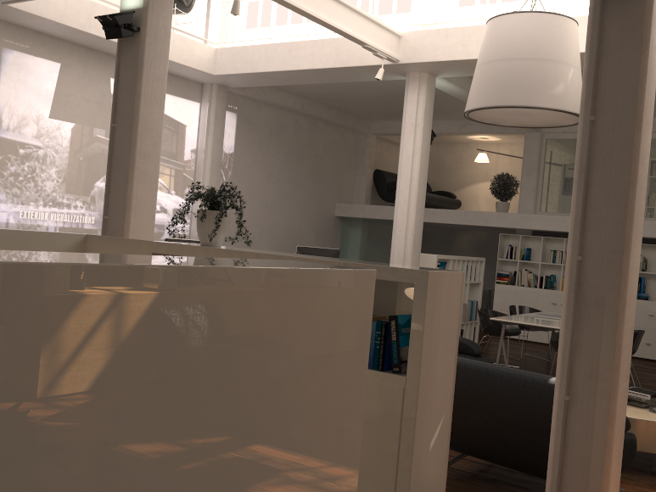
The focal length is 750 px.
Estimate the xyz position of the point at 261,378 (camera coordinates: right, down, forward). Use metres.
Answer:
(-0.28, 0.56, 3.14)

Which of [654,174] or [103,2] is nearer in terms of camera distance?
[103,2]

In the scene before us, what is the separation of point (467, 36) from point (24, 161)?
7.38 metres

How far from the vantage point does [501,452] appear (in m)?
6.24

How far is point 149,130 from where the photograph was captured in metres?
7.69

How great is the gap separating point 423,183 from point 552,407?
303 inches

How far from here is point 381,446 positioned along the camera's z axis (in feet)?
14.9

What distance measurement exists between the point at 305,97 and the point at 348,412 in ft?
48.6

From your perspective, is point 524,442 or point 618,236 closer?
point 618,236

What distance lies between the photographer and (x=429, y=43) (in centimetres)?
1201

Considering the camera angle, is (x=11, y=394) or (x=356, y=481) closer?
(x=11, y=394)

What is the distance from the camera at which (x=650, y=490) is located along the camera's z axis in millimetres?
6927

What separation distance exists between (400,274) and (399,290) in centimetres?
53

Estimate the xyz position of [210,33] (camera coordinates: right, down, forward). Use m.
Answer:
(-2.46, -4.43, 15.65)

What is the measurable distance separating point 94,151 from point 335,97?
6.36 meters

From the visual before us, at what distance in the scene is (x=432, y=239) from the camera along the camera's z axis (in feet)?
78.6

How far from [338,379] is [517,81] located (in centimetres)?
558

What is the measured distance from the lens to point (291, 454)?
11.1ft

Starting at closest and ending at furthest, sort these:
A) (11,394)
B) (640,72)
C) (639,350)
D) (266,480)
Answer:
(11,394)
(266,480)
(640,72)
(639,350)

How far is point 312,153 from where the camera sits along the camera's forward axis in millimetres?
19147

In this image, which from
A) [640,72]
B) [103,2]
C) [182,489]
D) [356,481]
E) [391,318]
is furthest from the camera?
[103,2]

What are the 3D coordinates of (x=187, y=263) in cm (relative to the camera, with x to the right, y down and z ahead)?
(-54, 7, 286)

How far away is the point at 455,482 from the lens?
21.8 ft
